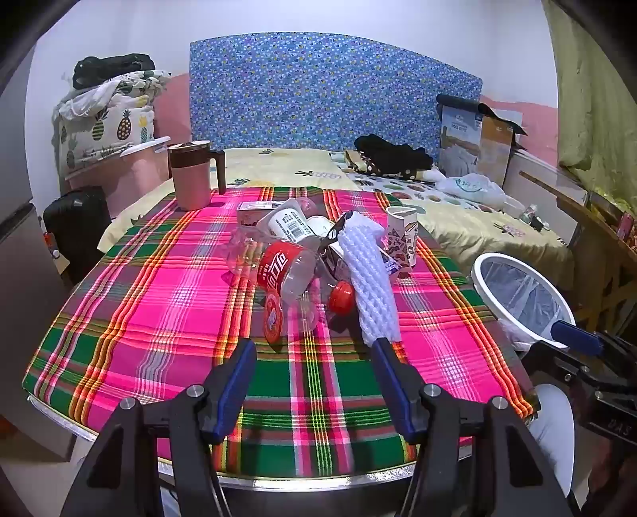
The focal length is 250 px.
How far into the scene is the spot at column 219, row 189, counting from the camera?
Estimated at 43.1 centimeters.

Between the red cap seen at column 341, row 296 and the brown lid seen at column 190, row 156, which is further from where the shot was taken?
I'd go with the brown lid.

What's the 3D distance the red label seen at column 285, row 271 to the red cap seen at column 341, row 296?
5.6 centimeters or so.

